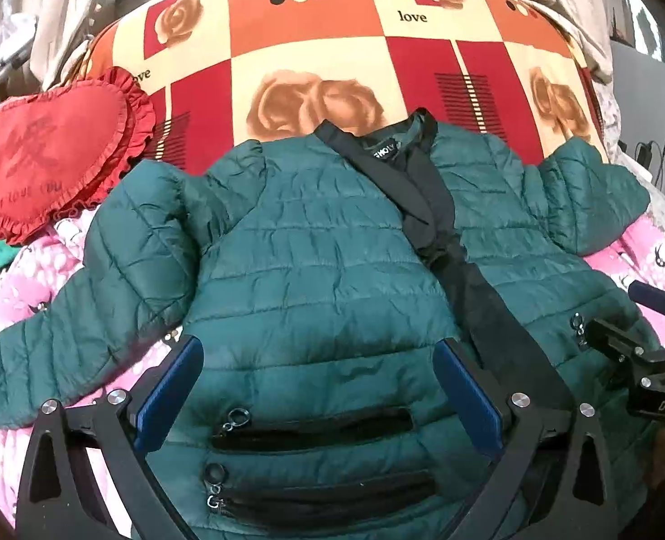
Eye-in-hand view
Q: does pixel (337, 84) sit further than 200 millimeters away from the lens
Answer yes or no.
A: Yes.
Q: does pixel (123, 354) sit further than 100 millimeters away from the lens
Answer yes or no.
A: Yes.
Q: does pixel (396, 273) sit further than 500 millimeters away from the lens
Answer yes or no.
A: No.
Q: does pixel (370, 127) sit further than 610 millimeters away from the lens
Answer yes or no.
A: No.
